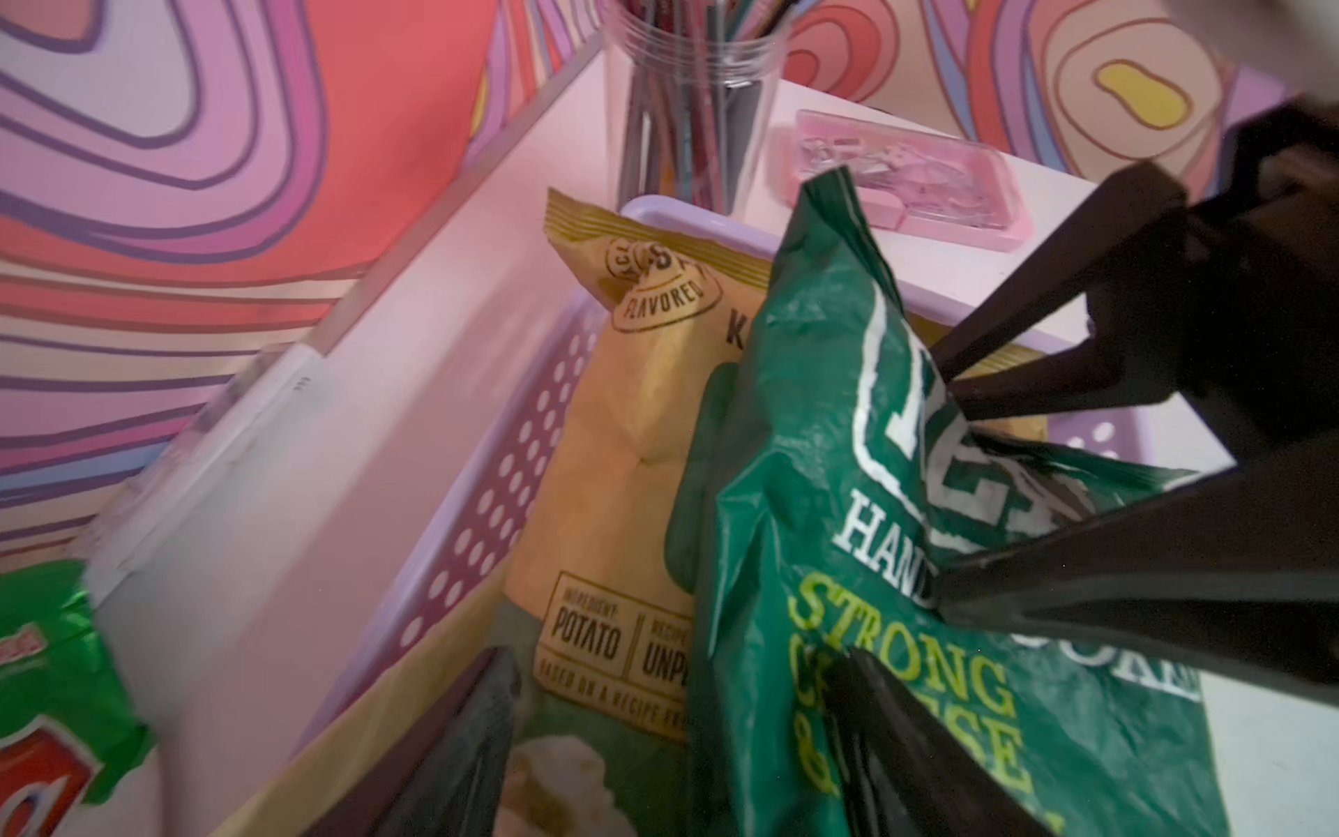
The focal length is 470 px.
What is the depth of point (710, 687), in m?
0.088
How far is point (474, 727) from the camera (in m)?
0.079
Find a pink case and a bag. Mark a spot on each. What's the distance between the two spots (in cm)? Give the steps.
Pink case: at (936, 187), depth ≈ 38.2 cm
Bag: at (844, 480), depth ≈ 10.4 cm
Gap across the image ≈ 25.8 cm
Depth gap = 38.2 − 10.4 = 27.8 cm
Distance = √(gap across the image² + depth gap²) = √(25.8² + 27.8²) = 37.9 cm
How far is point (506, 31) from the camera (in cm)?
38.0
